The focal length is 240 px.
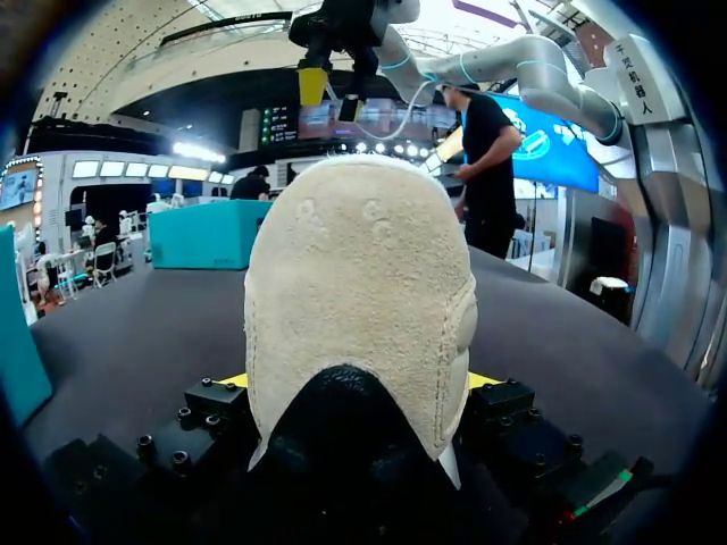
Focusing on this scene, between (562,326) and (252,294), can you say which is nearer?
(252,294)

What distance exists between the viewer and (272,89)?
4195 millimetres

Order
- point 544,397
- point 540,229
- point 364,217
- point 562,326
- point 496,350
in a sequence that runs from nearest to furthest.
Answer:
point 364,217 → point 544,397 → point 496,350 → point 562,326 → point 540,229

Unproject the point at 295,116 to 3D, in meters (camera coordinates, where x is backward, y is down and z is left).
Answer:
(-4.705, -3.915, 1.578)

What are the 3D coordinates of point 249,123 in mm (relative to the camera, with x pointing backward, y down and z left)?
(-4709, -3956, 2852)

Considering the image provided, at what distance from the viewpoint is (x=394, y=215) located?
0.061m

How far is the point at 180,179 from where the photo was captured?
4376 mm

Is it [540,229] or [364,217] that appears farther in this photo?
[540,229]

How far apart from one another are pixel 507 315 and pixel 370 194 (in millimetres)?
272

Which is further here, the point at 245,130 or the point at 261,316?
the point at 245,130

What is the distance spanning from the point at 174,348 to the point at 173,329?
42 mm

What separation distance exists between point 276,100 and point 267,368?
6584mm

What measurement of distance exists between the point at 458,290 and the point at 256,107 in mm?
6696

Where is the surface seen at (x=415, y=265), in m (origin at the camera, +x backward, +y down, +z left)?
(-0.060, -0.003, -0.014)

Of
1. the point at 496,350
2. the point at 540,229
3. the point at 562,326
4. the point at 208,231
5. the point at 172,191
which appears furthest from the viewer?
the point at 172,191

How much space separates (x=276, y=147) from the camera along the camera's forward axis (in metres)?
5.063

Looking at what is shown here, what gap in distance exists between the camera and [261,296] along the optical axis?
0.063 m

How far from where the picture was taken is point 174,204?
4.211 metres

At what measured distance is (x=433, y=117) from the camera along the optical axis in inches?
180.31

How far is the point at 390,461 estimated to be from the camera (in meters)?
0.043

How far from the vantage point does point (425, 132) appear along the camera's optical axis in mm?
4750

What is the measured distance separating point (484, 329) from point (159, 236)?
0.659m

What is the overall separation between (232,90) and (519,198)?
21.317 feet
